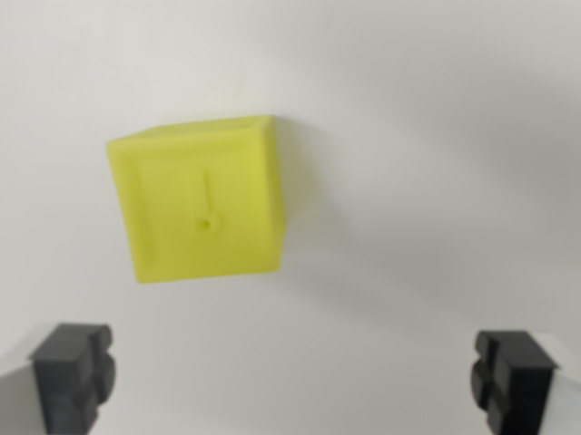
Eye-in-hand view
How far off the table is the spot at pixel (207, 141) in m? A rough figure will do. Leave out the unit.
0.05
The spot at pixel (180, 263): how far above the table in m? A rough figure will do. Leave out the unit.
0.05
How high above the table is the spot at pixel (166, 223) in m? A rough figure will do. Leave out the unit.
0.05
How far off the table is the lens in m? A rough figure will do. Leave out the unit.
0.21
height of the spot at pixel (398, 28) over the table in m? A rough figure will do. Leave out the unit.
0.00
